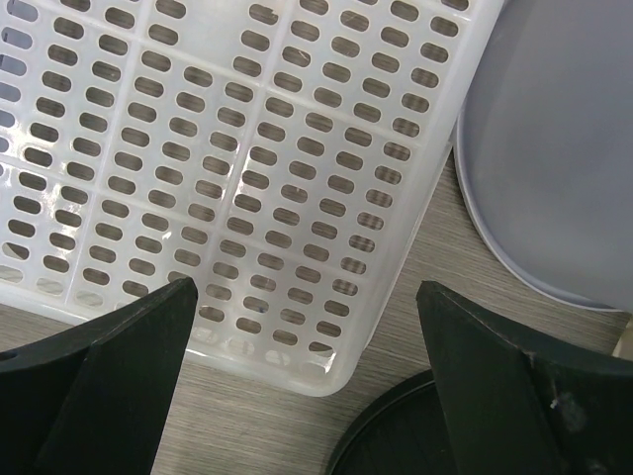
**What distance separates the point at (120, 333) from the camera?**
roughly 9 cm

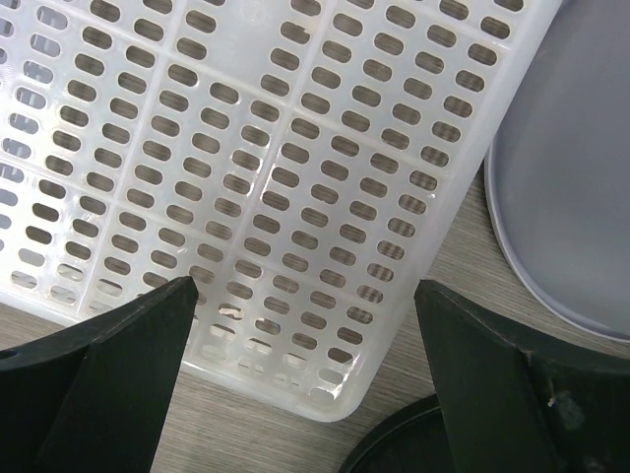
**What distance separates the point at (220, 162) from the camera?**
roughly 14 cm

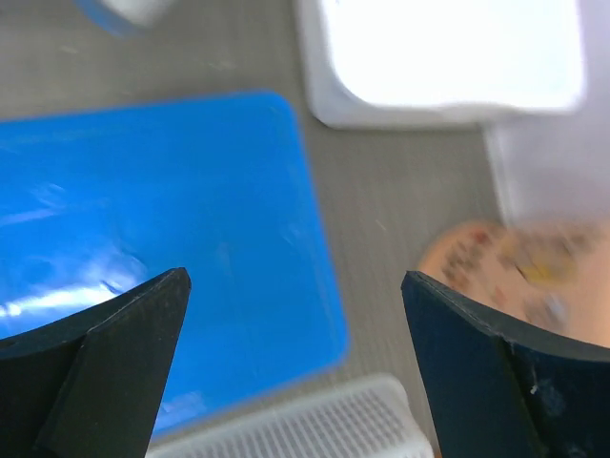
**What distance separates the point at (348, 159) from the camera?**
roughly 49 cm

